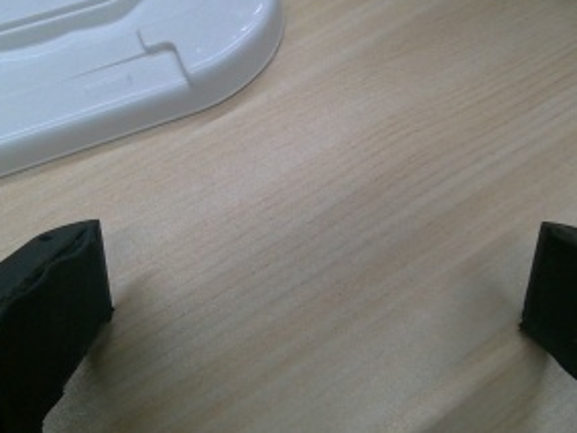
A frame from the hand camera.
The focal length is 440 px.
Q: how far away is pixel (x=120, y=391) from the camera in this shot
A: Close to 89 millimetres.
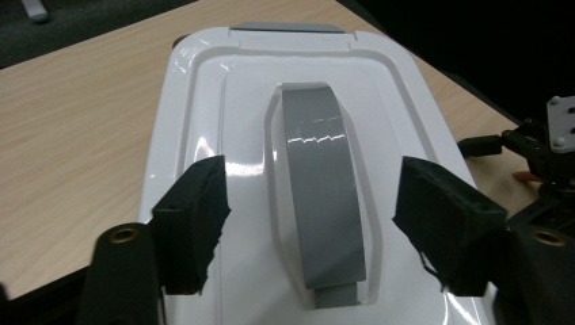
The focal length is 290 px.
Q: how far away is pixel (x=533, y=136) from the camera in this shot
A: Close to 290 millimetres.
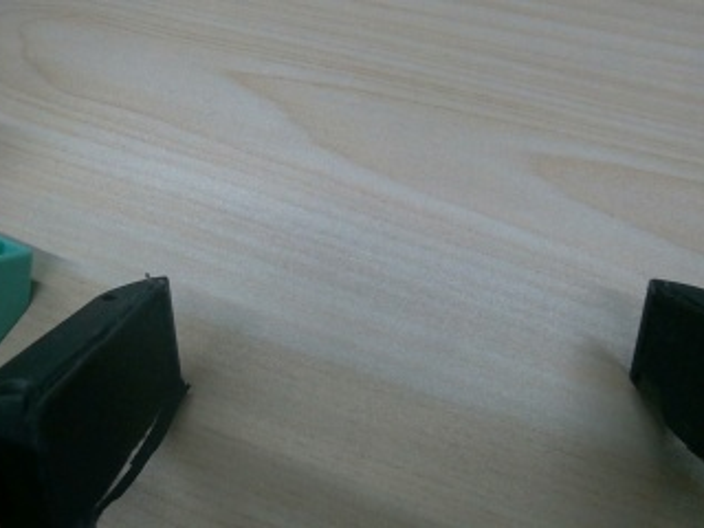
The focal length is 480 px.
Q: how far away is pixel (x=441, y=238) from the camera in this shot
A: Close to 112 millimetres.
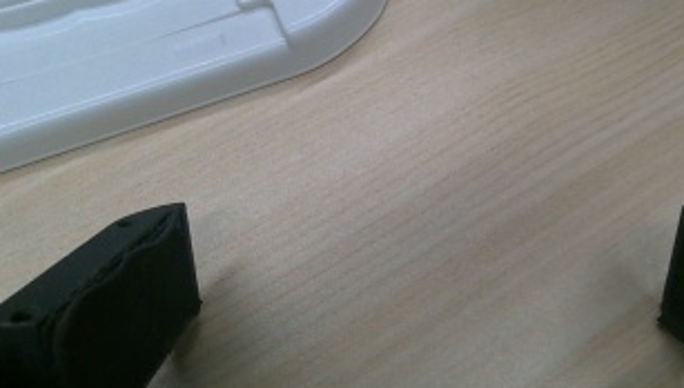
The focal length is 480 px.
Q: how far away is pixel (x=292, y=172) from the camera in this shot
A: Close to 111 millimetres.
